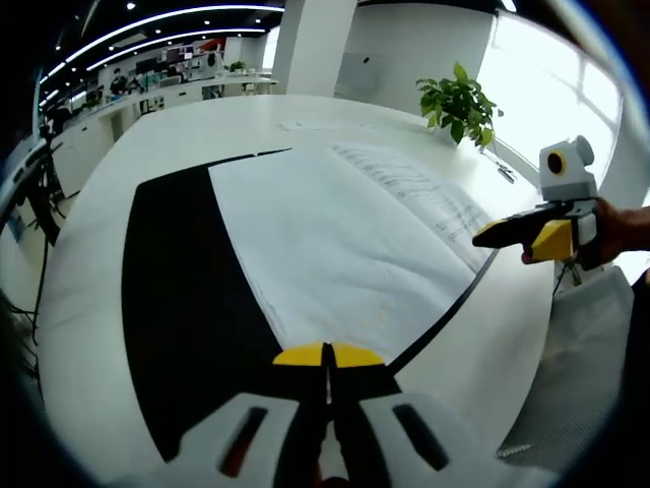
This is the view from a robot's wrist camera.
| farthest of the black cover at (178, 295) and the spot at pixel (467, 300) | The spot at pixel (467, 300). |
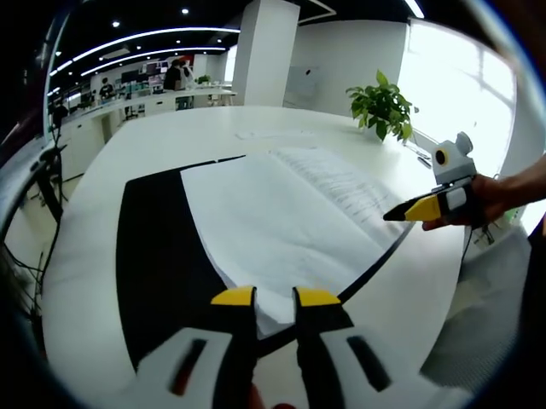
| farthest of the potted plant at (381, 106) and the spot at pixel (264, 247) | The potted plant at (381, 106). |
